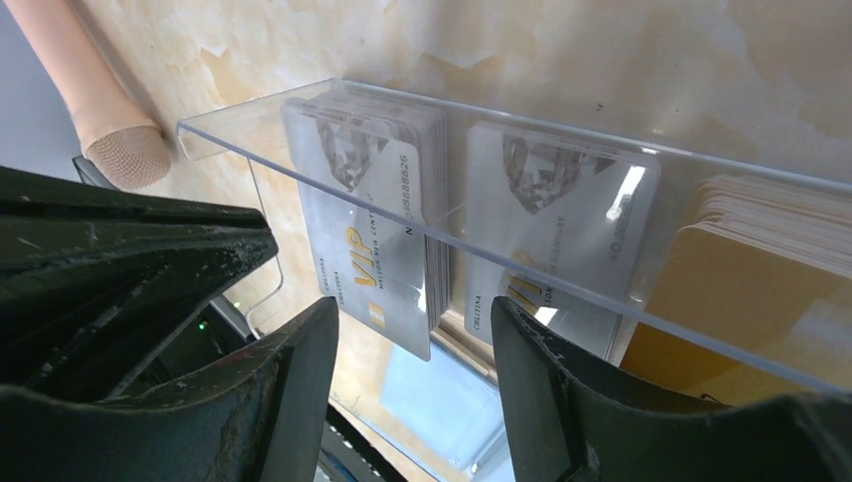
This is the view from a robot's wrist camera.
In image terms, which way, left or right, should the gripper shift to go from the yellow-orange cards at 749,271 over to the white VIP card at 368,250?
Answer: Left.
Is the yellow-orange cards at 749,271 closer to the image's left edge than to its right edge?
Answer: No.
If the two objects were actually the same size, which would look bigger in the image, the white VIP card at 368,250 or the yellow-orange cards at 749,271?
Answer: The yellow-orange cards.
